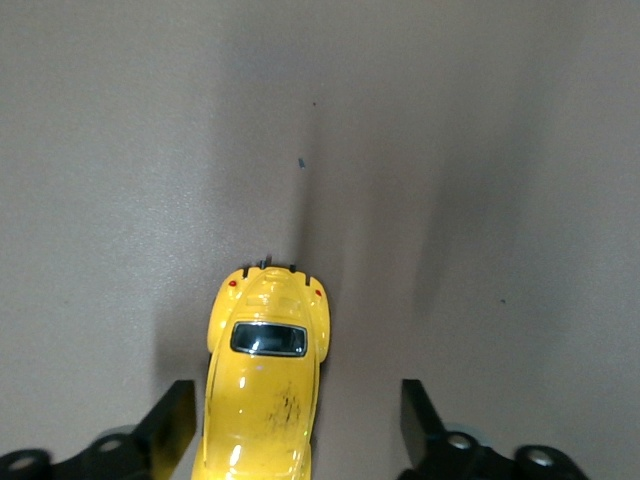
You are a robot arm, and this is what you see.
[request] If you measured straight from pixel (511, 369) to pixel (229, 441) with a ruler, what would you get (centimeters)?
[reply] Around 13.1 centimeters.
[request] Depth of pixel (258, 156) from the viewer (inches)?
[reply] 6.2 inches.
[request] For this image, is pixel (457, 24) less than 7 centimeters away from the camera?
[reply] no
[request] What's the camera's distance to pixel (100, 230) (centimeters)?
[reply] Around 15.3 centimeters.
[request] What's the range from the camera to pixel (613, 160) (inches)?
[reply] It's 6.9 inches away.
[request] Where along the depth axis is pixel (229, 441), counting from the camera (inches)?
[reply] The camera is 5.0 inches from pixel (229, 441).
